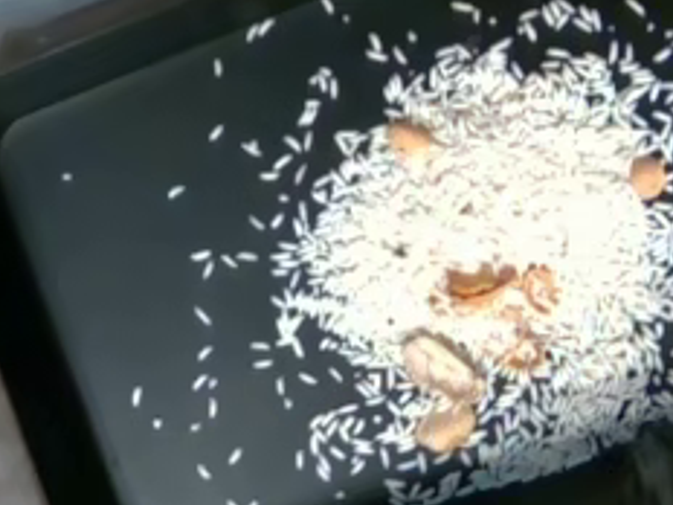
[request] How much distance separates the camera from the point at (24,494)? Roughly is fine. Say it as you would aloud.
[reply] thirty-one centimetres
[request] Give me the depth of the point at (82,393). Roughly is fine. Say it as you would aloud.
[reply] thirty-one centimetres
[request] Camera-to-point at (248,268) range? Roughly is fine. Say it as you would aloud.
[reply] thirty-one centimetres
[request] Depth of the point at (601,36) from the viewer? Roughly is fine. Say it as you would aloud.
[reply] thirty-one centimetres
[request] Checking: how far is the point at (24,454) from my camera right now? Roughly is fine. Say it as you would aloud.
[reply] twenty-eight centimetres
